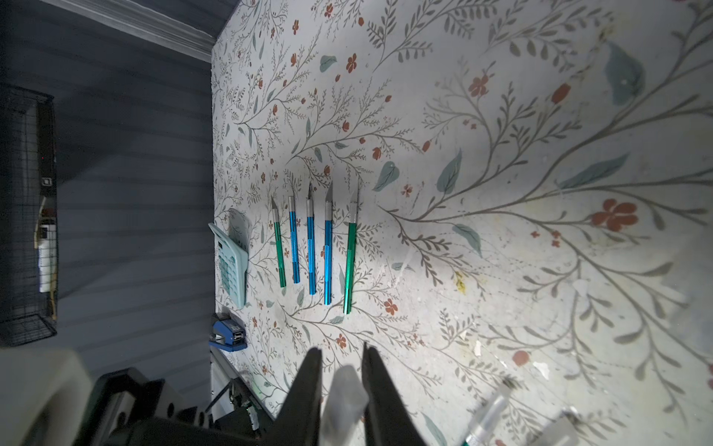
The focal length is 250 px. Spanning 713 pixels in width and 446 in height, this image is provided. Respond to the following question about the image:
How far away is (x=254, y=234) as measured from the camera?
455 millimetres

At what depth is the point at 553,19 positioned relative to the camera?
0.473 ft

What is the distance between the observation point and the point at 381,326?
242 mm

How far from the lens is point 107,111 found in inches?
21.25

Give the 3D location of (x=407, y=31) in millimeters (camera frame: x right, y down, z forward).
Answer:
(54, -150, 215)

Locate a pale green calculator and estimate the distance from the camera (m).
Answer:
(231,262), 0.476 m

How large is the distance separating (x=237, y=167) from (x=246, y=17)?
0.847 ft

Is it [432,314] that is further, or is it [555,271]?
[432,314]

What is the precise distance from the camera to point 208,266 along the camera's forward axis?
673 millimetres

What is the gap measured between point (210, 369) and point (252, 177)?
55.2 cm

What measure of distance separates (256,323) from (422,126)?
42.2 cm

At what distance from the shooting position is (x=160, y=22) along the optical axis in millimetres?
585

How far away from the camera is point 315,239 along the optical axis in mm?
320

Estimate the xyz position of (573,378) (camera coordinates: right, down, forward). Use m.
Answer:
(0.130, 0.084, 0.141)

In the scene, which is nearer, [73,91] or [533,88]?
[533,88]

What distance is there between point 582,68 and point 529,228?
0.281 ft

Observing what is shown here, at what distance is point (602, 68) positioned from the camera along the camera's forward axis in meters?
0.131

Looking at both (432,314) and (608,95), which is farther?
(432,314)
